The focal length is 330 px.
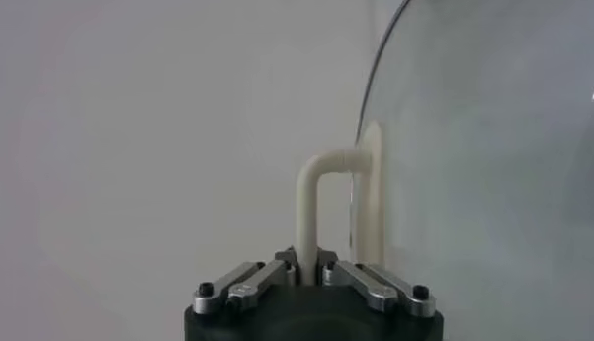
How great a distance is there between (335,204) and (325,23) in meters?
0.31

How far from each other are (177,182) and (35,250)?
0.26 m

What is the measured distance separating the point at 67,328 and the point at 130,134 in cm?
34.2

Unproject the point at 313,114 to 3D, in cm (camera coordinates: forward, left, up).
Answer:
(56.1, -2.8, 9.6)

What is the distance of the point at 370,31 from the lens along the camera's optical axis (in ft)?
1.87

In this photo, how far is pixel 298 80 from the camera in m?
0.56

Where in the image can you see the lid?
[498, 168]

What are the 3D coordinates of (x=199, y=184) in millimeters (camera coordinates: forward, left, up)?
(546, 165, -23)

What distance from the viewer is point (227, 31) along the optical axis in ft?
1.80

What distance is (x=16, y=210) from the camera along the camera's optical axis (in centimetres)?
52.4

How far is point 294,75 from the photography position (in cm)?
55.9

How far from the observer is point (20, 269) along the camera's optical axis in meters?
0.53

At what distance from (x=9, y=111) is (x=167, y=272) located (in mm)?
371

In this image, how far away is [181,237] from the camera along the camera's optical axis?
54.4cm

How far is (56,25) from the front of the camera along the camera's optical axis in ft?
1.73
